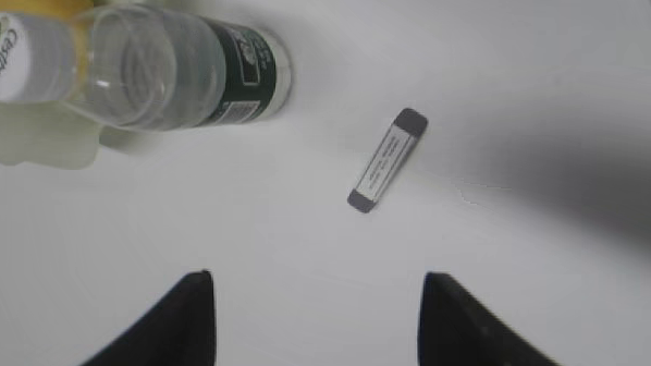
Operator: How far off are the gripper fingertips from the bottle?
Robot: 14.4 centimeters
